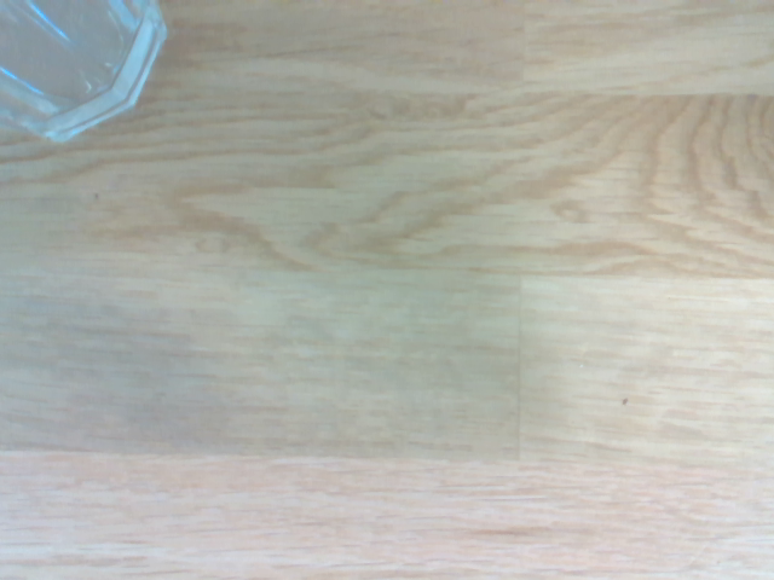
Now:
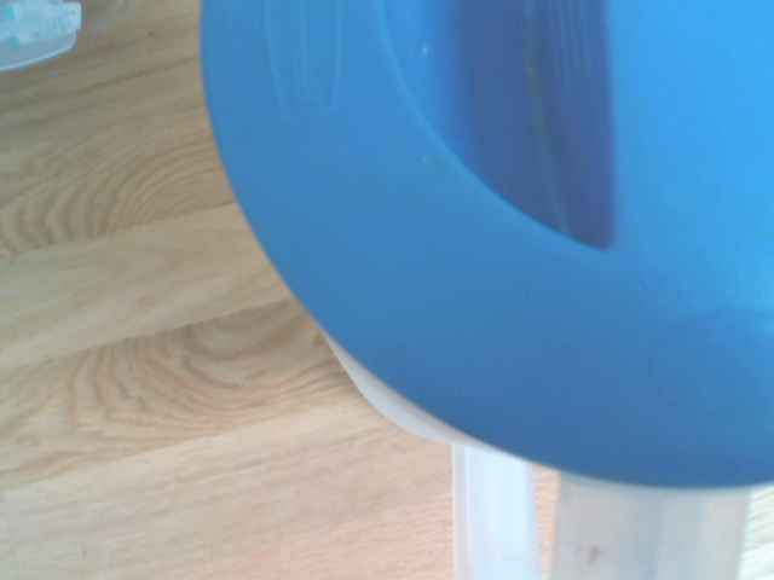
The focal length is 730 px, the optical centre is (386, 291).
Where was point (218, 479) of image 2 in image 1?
out of view
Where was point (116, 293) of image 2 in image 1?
[749, 18]
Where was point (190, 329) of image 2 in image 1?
out of view
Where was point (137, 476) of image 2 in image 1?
[727, 312]
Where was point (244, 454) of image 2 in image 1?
out of view
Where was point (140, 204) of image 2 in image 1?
out of view
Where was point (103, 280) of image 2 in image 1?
out of view
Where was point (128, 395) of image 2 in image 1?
[738, 184]
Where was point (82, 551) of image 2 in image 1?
[623, 399]
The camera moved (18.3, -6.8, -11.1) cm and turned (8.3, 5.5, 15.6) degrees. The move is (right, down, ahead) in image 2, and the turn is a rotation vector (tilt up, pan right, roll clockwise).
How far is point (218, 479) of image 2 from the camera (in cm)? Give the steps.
Same point in image 1: out of view, so can't triangulate
Estimated depth ≈ 31.9 cm
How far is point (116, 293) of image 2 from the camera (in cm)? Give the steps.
Same point in image 1: (749, 18)
Lens distortion: small
Without the rotation = (749, 18) rotated by (-8.3, -5.5, -15.6) degrees = (586, 70)
Disparity in x = 586 - 116 = 470 px
Pixels from centre = 586 - 386 = 200 px
Depth = (focal length × move right - pixels from centre × move ahead) / disparity = (730 × 18.3 - 200 × (-11.1)) / 470 = (13359 - (-2220)) / 470 = 15579 / 470 = 33.1 cm
